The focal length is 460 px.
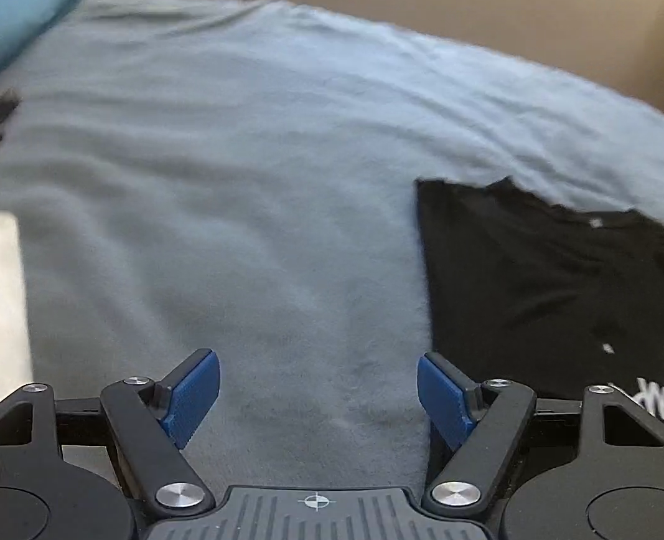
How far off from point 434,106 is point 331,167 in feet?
0.682

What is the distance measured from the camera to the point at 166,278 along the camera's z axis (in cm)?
29.6

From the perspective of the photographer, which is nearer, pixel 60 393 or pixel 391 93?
pixel 60 393

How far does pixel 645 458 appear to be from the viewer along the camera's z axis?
6.4 cm

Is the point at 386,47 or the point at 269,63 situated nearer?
the point at 269,63

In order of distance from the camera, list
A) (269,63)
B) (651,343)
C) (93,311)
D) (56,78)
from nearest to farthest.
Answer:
(93,311), (651,343), (56,78), (269,63)

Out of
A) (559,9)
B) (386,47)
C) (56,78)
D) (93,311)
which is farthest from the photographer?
(559,9)

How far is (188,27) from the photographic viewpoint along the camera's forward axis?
0.587m

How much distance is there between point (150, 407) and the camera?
0.097 meters

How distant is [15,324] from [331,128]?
0.340 m

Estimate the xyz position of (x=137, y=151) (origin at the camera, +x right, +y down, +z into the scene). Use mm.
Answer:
(-172, -104, 376)

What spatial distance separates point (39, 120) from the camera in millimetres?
384

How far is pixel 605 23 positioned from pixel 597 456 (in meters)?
1.686

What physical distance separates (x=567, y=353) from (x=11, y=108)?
55.0 cm

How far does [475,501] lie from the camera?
0.206ft

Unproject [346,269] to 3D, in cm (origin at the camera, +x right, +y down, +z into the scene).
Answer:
(1.0, 0.0, 32.9)

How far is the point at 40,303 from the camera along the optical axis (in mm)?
260

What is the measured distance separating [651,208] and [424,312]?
400 millimetres

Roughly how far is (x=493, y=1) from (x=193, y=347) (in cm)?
143.0

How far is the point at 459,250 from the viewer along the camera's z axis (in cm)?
35.6

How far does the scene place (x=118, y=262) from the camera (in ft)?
0.968

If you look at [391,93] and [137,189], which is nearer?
[137,189]

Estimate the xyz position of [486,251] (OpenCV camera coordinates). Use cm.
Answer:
(12.5, -1.4, 36.2)
